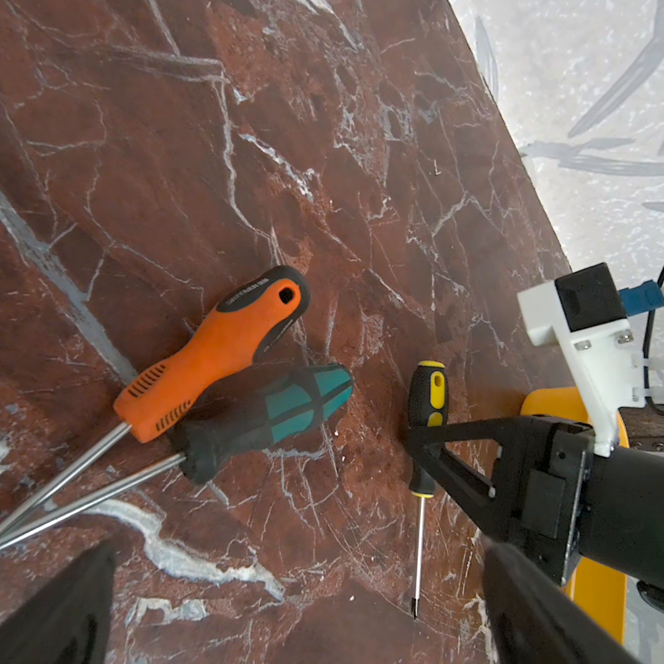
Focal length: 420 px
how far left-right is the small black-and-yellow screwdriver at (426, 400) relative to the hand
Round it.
right by 3 in
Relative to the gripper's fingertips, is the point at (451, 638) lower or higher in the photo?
lower
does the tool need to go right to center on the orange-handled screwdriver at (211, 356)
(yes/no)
no
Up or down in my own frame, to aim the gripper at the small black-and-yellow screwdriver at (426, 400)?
down
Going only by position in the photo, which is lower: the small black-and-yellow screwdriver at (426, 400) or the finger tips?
the finger tips
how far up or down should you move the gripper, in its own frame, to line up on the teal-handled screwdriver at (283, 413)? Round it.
down by 1 in
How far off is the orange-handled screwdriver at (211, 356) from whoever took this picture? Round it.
approx. 7 in
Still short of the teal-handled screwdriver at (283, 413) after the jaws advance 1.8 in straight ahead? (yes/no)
yes
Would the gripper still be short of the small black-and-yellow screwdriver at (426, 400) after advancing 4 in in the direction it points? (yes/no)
yes
